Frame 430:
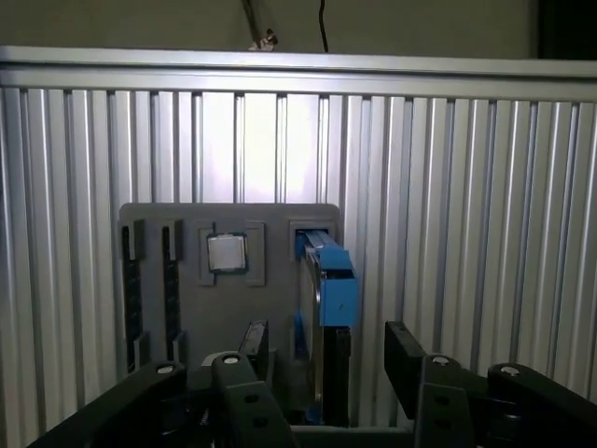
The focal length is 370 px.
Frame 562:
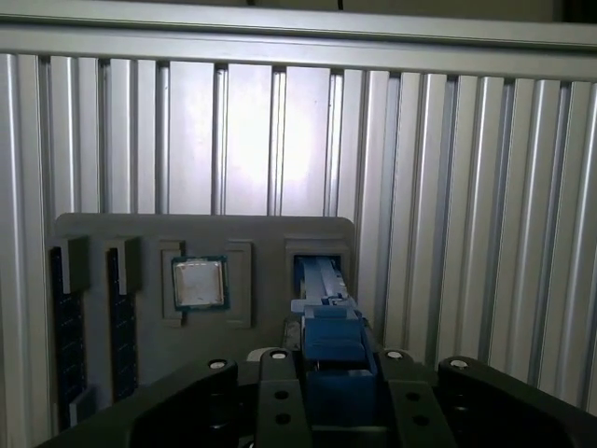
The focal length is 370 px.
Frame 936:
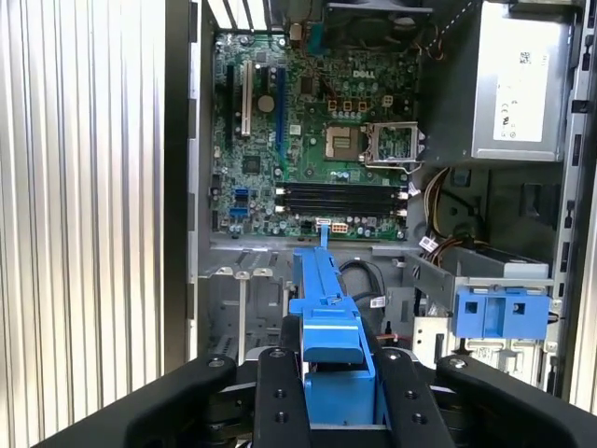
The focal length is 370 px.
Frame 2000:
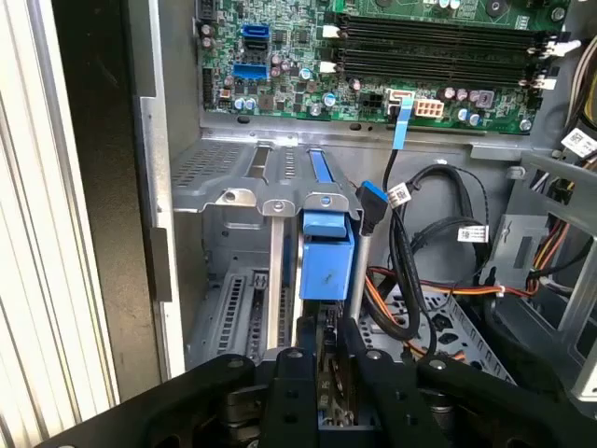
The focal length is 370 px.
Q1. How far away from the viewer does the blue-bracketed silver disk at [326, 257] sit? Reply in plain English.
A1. The blue-bracketed silver disk at [326, 257] is at a depth of 15.3 centimeters.

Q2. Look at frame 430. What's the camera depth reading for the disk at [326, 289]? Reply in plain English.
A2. The disk at [326, 289] appears at a camera distance of 19.7 centimeters.

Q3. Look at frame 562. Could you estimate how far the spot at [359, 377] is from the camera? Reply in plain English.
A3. The spot at [359, 377] is at a depth of 11.5 centimeters.

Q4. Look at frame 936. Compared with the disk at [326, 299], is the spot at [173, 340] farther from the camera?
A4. Yes

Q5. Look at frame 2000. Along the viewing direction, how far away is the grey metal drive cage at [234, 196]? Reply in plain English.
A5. Measured from the camera, the grey metal drive cage at [234, 196] is 14.2 centimeters away.

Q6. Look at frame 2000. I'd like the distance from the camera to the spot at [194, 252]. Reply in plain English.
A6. The estimated depth of the spot at [194, 252] from the camera is 26.4 centimeters.

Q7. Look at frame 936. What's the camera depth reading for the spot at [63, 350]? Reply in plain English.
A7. The distance from the camera to the spot at [63, 350] comes out to 48.7 centimeters.

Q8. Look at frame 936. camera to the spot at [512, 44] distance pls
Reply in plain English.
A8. The spot at [512, 44] sits 30.9 centimeters from the camera.

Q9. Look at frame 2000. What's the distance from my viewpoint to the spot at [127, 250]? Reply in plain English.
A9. The spot at [127, 250] sits 13.1 centimeters from the camera.

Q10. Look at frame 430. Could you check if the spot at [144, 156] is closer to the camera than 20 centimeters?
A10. No

